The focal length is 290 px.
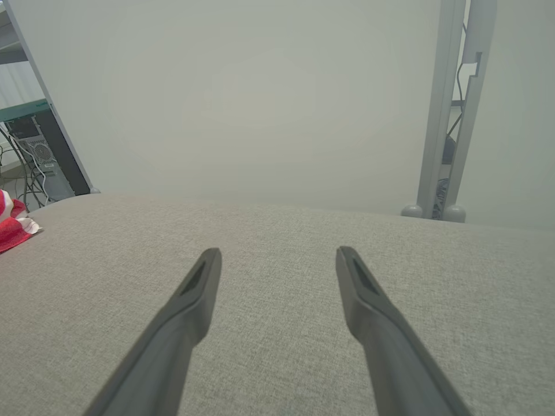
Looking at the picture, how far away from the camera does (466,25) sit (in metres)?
0.44

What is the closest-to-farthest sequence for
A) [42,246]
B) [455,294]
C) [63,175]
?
[455,294] → [42,246] → [63,175]

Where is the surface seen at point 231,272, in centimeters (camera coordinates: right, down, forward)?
(-4.0, 5.6, 24.2)

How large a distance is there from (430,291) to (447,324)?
3.1 cm

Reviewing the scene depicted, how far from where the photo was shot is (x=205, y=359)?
0.550ft

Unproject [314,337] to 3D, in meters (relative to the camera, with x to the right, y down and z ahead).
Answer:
(0.023, 0.082, 0.174)

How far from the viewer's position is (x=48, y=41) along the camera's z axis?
725 millimetres

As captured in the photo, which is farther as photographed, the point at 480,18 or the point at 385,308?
the point at 480,18

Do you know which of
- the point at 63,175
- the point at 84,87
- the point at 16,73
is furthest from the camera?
the point at 16,73

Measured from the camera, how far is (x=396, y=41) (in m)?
0.47

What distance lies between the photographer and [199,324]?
0.08m

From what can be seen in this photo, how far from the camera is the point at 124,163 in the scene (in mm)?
840

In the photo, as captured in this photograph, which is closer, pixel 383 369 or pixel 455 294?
pixel 383 369

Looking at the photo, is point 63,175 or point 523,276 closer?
point 523,276

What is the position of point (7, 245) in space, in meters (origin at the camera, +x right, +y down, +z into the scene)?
(-0.343, 0.047, 0.347)

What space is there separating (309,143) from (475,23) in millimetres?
316

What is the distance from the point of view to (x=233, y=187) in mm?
732

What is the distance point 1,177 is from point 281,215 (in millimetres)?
2622

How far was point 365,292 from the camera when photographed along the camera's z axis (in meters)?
0.08

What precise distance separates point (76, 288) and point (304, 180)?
0.48 meters

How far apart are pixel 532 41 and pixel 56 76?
1.03m

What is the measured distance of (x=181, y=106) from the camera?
677mm

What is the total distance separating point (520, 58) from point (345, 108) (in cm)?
26.4
